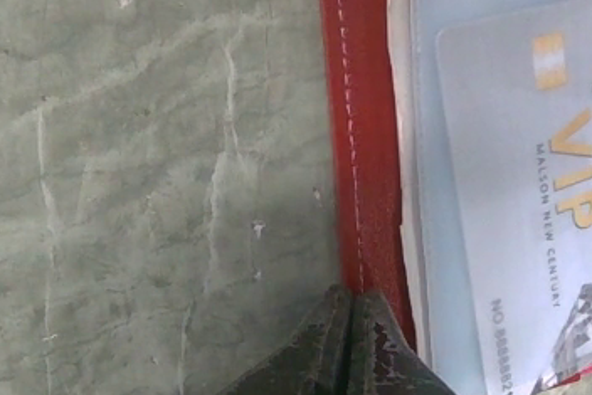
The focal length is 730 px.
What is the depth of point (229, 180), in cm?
13.7
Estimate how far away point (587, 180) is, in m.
0.164
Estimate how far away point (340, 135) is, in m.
0.144
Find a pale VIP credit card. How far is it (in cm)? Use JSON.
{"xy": [542, 68], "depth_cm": 15.5}
